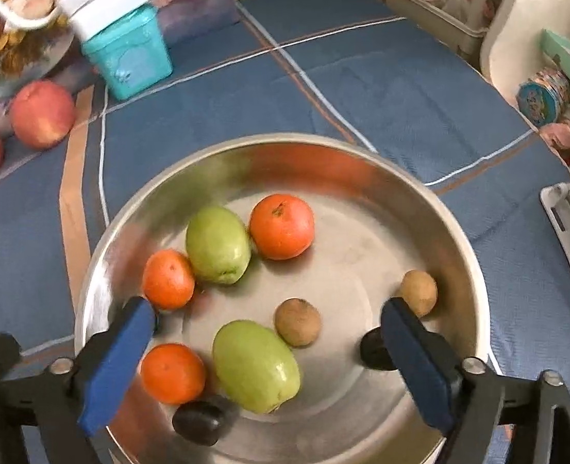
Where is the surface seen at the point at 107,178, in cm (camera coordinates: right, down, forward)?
(-14.8, -4.3, 23.3)

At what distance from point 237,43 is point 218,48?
0.077 ft

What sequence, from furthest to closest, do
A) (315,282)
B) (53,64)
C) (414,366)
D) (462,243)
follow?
(53,64) > (315,282) > (462,243) > (414,366)

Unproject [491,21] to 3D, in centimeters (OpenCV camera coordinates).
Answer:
(27.9, -26.7, 28.0)

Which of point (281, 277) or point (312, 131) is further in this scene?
point (312, 131)

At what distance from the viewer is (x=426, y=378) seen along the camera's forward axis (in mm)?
75

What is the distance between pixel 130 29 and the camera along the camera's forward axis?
228mm

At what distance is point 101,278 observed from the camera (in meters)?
0.173

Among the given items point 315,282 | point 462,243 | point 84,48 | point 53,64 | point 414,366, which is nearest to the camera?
point 414,366

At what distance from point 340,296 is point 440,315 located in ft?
0.205

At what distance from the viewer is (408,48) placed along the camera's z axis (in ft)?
0.954

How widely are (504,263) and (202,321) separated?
0.207 metres

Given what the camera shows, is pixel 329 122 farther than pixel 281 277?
Yes

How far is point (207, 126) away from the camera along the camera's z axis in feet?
0.822

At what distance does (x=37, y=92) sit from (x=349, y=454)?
1.329 ft

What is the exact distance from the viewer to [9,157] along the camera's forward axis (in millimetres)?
279

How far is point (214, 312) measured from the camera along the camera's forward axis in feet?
0.619

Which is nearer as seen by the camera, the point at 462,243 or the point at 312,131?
the point at 462,243

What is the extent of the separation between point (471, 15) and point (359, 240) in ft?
1.158

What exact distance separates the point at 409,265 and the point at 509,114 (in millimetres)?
206

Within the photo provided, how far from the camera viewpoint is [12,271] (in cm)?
20.7

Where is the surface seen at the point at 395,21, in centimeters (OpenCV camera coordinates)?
(14.6, -26.3, 32.1)

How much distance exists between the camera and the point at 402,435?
13.8 centimetres
